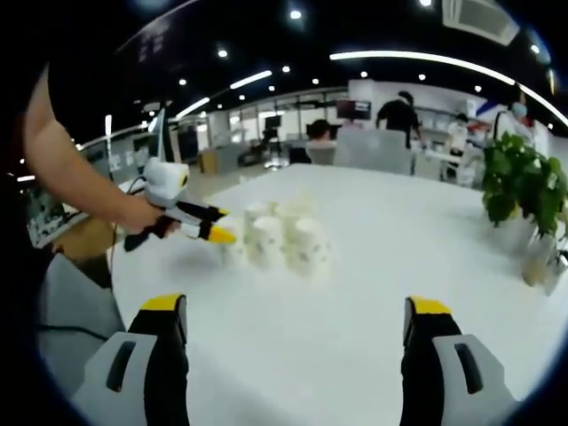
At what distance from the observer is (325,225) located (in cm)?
46.3

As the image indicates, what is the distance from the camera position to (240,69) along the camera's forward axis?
331.0 centimetres

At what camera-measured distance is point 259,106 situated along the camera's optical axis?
4938 mm

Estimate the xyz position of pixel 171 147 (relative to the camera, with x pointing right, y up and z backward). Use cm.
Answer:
(-53.9, 30.3, -67.0)

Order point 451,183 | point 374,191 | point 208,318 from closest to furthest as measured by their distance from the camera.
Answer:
point 208,318 → point 374,191 → point 451,183

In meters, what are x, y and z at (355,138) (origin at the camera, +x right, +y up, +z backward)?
(0.387, 0.486, -1.058)

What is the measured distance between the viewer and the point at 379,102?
3.85 meters

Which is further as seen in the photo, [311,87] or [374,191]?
[311,87]

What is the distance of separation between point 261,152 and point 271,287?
5141mm

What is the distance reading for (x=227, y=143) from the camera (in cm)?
502.2

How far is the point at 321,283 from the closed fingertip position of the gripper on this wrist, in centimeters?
17.5

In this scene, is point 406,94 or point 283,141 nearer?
point 406,94

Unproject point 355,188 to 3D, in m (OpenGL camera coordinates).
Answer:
(0.247, 0.109, -0.717)

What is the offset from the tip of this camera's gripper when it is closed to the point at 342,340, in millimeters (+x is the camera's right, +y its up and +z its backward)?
(50, -100, -65)

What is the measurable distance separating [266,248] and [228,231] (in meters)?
0.07

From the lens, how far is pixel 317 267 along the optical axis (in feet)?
1.00

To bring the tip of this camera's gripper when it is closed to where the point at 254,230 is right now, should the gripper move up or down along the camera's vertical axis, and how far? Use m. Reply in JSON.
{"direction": "up", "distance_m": 0.031}

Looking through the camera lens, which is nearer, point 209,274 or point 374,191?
point 209,274

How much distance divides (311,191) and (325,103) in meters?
5.18

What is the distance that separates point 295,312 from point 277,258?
0.11 meters

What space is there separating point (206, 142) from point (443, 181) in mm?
5756

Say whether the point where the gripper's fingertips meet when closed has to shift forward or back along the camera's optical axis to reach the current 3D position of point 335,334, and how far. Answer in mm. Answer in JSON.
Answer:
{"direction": "forward", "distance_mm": 74}

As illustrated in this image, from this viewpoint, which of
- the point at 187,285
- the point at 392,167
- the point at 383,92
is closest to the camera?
the point at 187,285

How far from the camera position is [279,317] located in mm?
235

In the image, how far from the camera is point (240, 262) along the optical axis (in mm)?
344

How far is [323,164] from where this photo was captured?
197.4 centimetres

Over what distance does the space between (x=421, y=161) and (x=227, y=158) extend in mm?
4415
